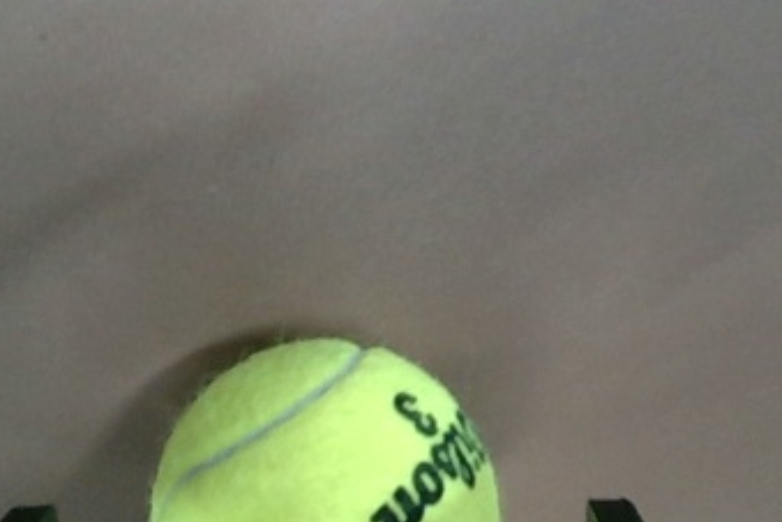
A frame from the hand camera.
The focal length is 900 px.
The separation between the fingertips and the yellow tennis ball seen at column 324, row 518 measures 0.5 in.
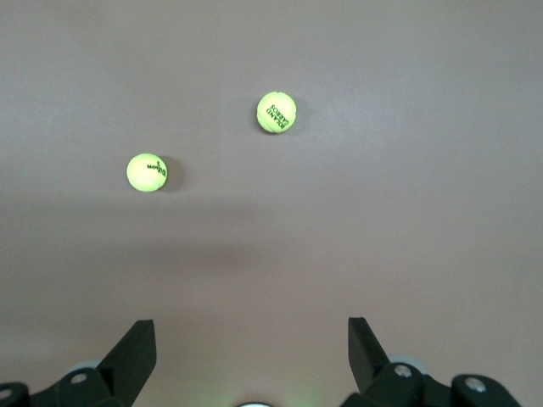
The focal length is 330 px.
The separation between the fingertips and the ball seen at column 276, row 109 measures 17.5 in.
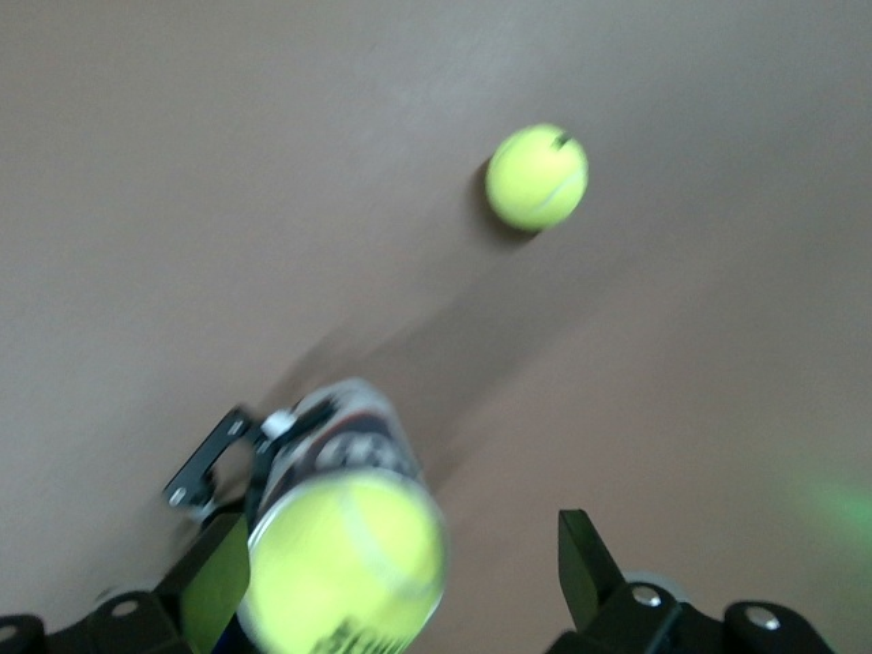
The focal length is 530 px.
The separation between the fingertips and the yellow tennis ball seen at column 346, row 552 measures 2.0 in.
